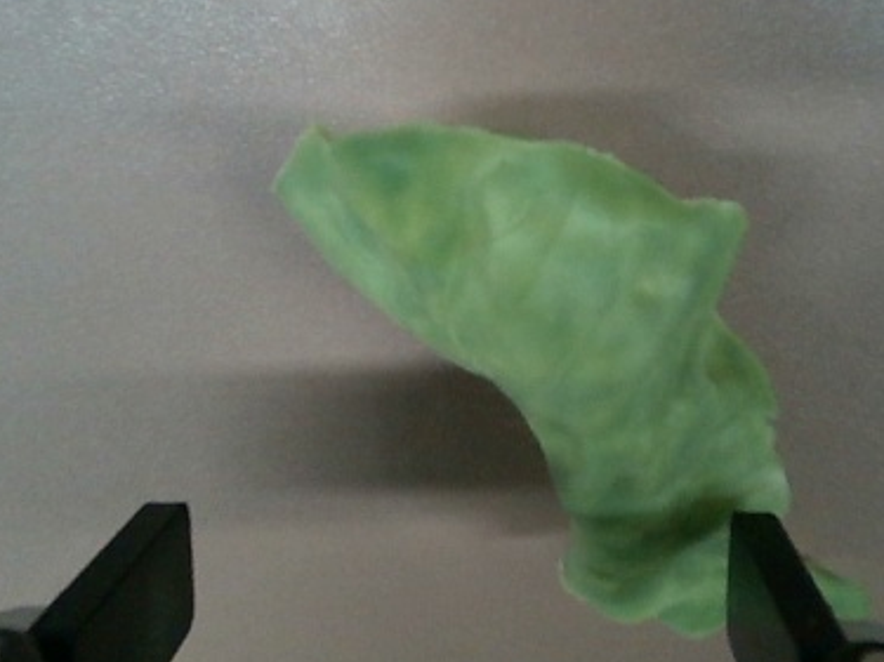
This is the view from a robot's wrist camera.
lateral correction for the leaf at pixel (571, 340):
right
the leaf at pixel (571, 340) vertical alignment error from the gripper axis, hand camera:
5 centimetres up
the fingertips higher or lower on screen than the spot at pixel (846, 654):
higher
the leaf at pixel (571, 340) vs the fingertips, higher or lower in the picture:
higher
